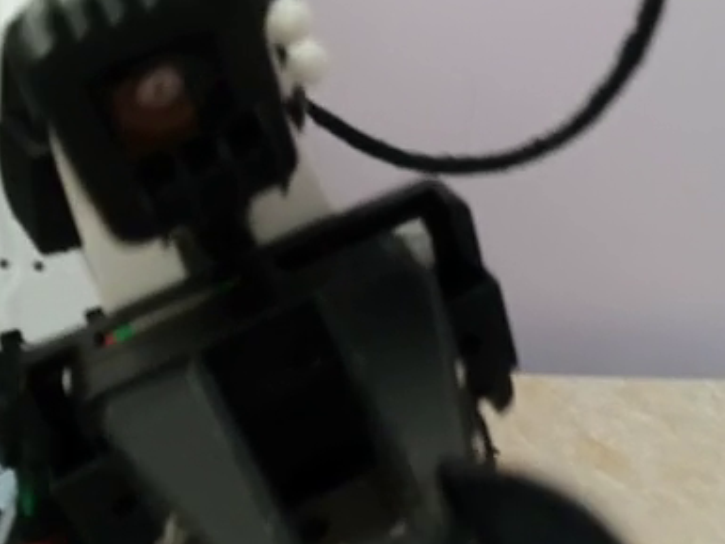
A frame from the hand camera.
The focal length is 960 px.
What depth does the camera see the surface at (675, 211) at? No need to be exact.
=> It's roughly 0.74 m from the lens.
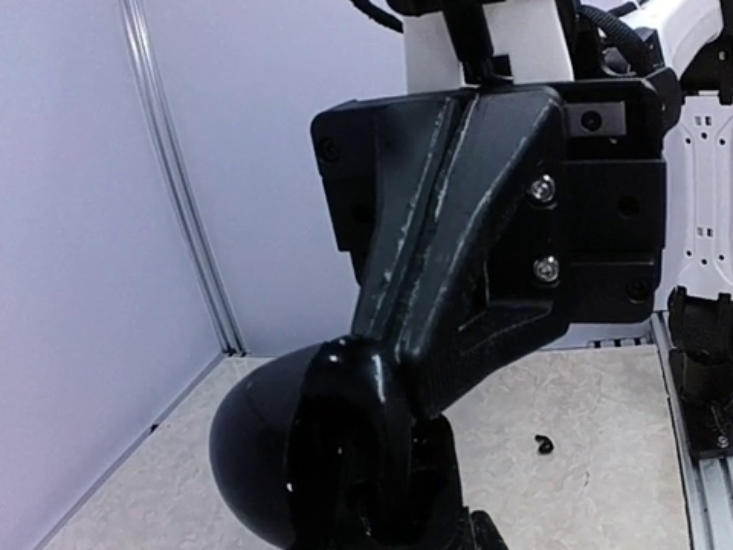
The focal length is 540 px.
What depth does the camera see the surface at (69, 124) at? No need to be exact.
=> It's roughly 0.69 m from the lens.
